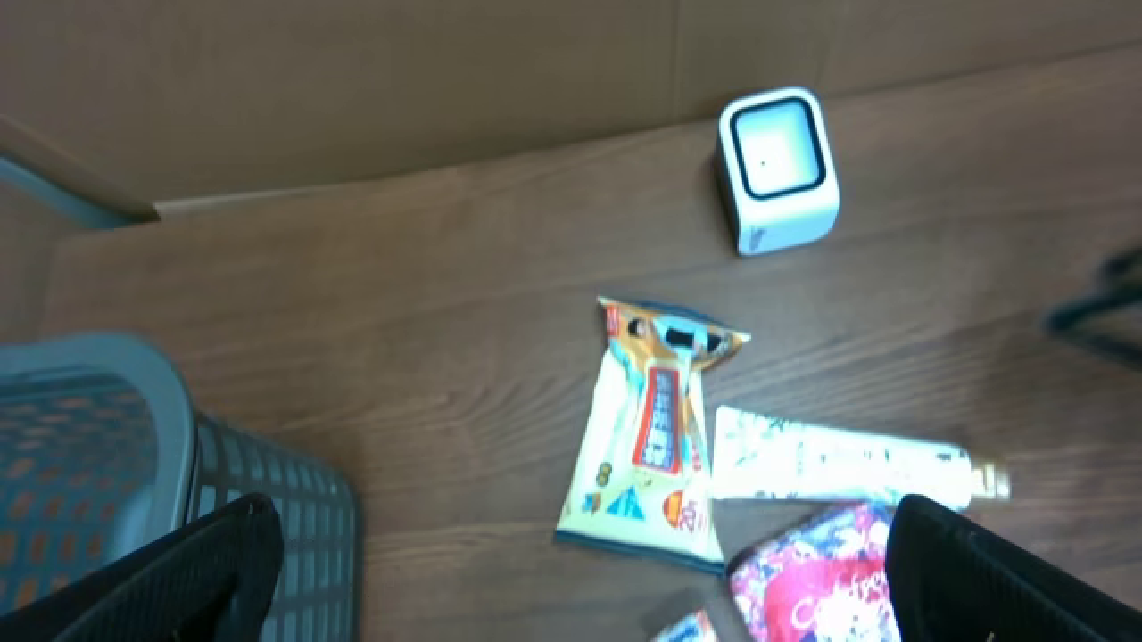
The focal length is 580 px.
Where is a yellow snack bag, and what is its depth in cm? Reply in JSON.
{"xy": [636, 507], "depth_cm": 46.5}
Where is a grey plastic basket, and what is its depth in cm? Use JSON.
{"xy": [125, 464], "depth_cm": 48.1}
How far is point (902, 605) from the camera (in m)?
0.085
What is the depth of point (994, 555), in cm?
6.9
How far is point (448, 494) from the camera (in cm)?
52.7
